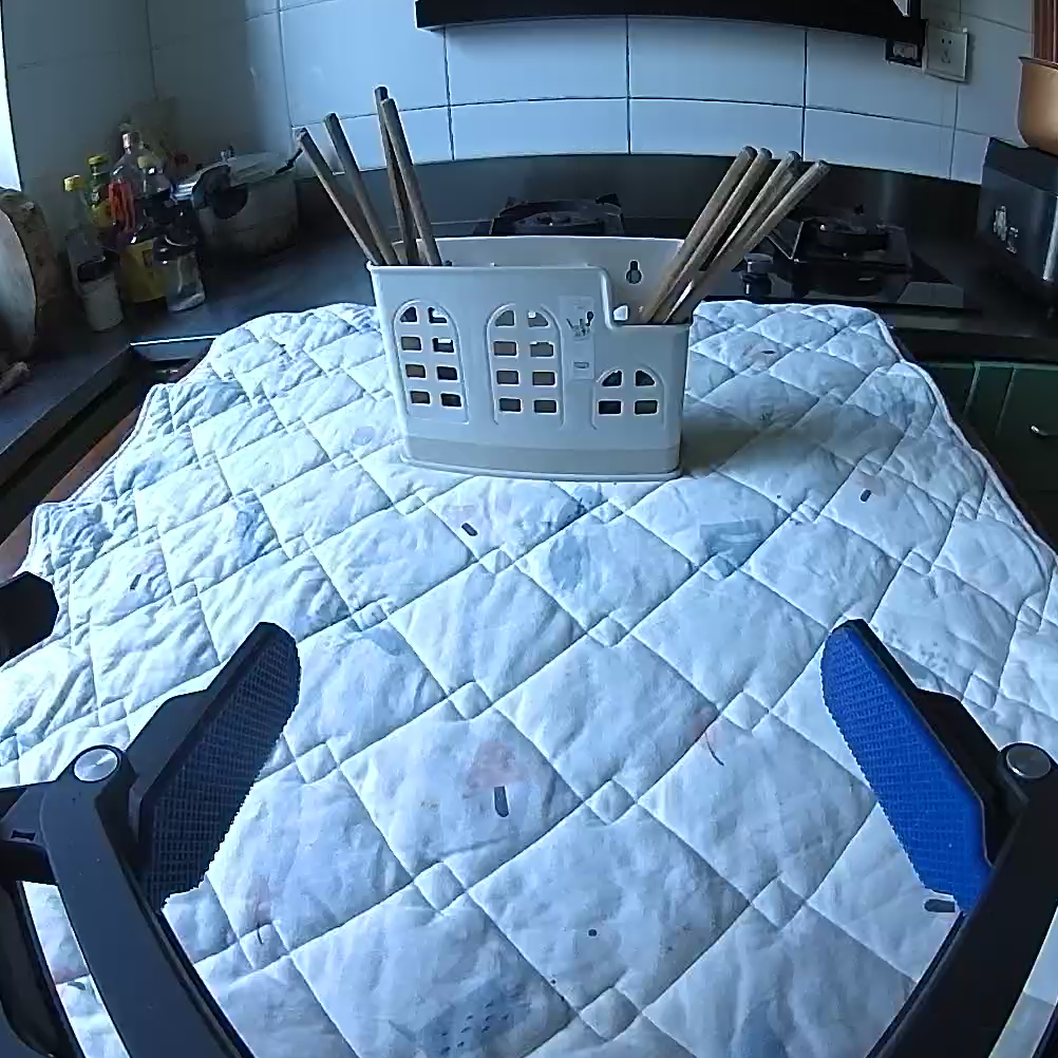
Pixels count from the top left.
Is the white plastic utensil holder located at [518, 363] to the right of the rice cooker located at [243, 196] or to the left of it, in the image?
right
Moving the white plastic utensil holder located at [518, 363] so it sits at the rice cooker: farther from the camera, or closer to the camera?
farther
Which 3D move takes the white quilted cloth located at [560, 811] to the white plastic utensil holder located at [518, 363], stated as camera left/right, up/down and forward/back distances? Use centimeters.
2.3 left, 19.4 up, 15.3 forward
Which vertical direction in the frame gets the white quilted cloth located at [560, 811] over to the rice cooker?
up
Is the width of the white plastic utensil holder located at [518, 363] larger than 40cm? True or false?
False
